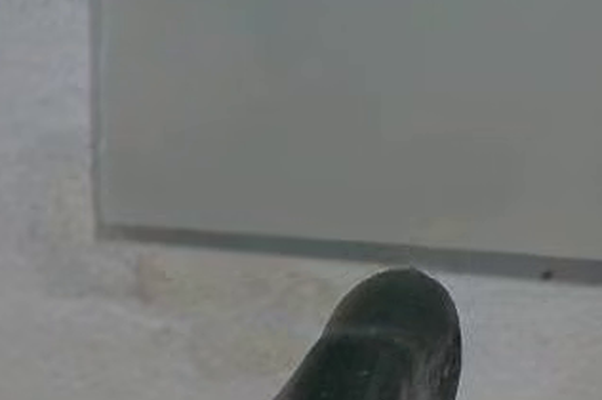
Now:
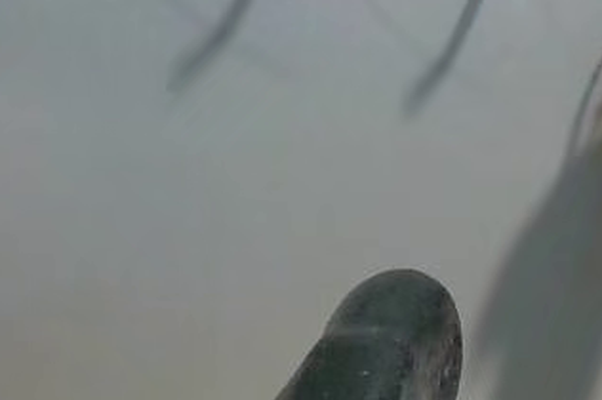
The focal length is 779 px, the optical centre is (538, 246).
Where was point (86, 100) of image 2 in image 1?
out of view
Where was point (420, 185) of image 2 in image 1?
out of view
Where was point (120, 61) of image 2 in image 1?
out of view
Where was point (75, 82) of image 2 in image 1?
out of view
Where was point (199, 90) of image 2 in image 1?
out of view
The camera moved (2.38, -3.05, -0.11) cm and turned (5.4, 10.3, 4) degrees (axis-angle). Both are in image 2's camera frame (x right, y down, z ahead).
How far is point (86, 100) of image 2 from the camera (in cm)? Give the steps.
In image 1: out of view, so can't triangulate
Depth by eye ≈ 19.3 cm
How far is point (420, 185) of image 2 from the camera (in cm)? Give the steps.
In image 1: out of view, so can't triangulate
Depth by eye ≈ 23.8 cm
